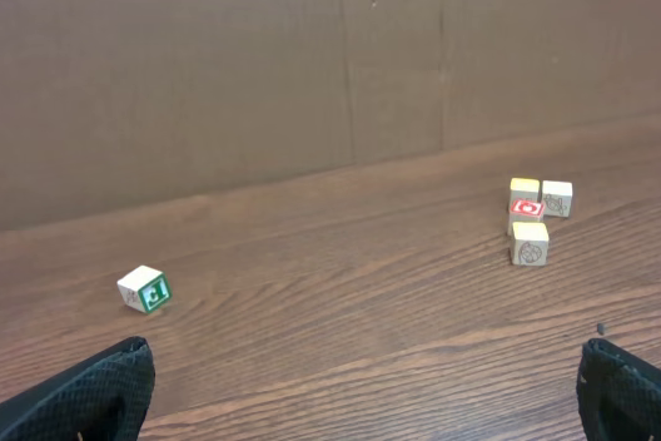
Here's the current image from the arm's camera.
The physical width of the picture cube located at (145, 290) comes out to 1.6 inches.
